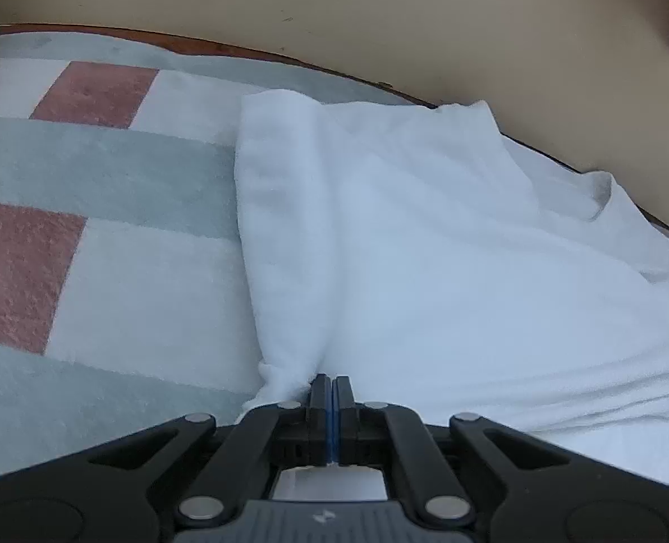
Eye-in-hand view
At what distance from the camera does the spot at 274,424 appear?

9.6 centimeters.

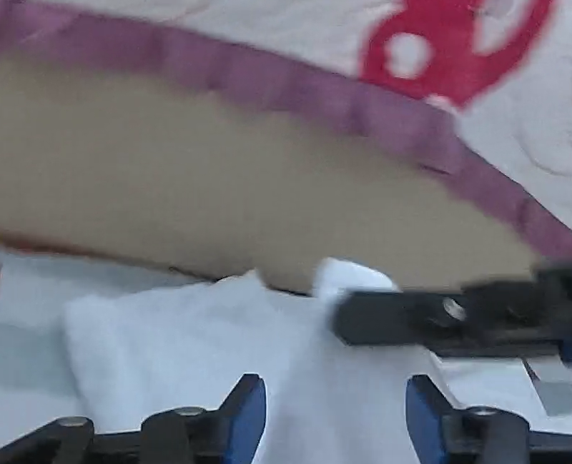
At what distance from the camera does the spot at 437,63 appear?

43.7 centimeters.

